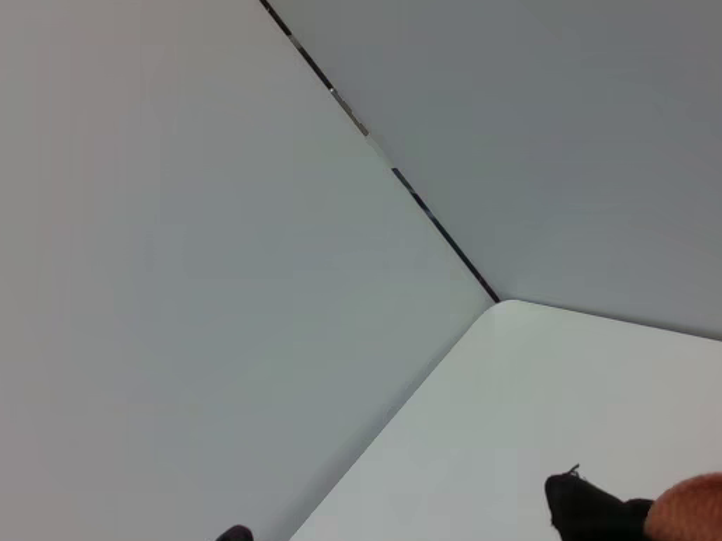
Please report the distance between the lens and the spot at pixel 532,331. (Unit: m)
Around 0.647 m.
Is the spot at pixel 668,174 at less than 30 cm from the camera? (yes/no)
No
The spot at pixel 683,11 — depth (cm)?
The camera is 33.9 cm from the spot at pixel 683,11.
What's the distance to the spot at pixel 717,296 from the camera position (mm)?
Somewhere near 478 mm.
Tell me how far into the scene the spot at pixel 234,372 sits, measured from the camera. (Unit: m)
Around 0.648 m.
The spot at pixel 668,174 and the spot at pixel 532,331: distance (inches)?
Approximately 9.6 in.
